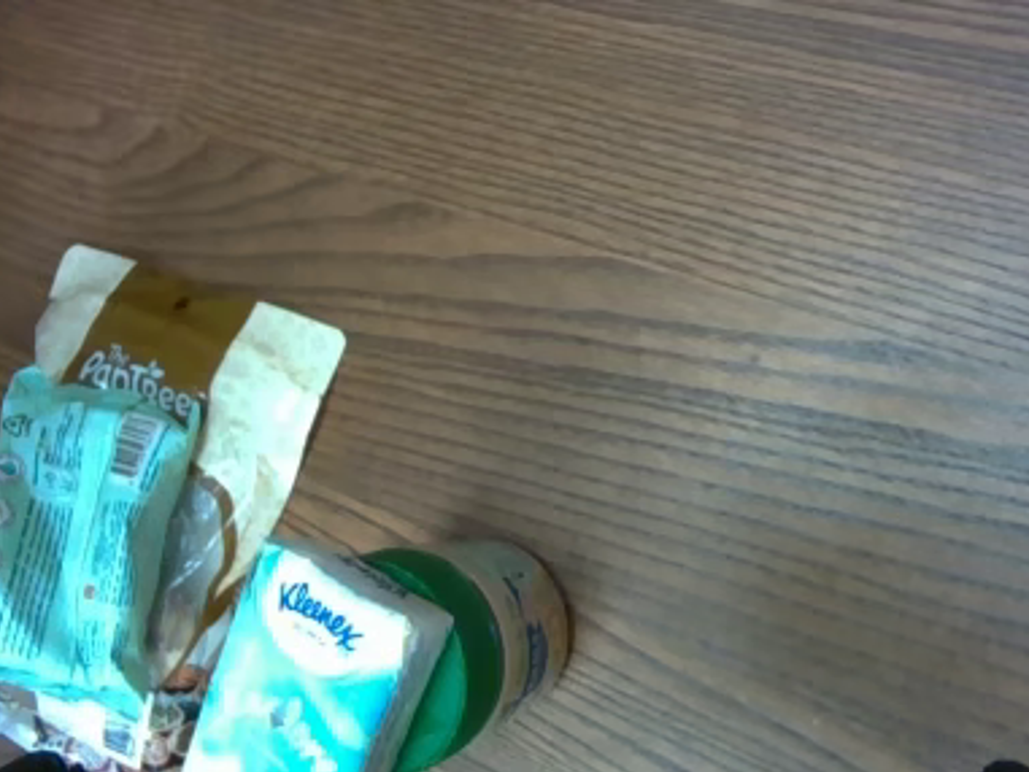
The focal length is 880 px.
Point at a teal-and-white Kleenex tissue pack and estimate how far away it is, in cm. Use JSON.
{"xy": [333, 643], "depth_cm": 22.1}
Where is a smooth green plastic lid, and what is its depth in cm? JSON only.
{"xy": [460, 697], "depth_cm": 24.1}
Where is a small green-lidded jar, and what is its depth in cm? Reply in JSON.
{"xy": [479, 579], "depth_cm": 27.0}
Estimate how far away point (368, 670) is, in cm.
22.0
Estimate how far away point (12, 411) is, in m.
0.341
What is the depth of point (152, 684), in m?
0.355
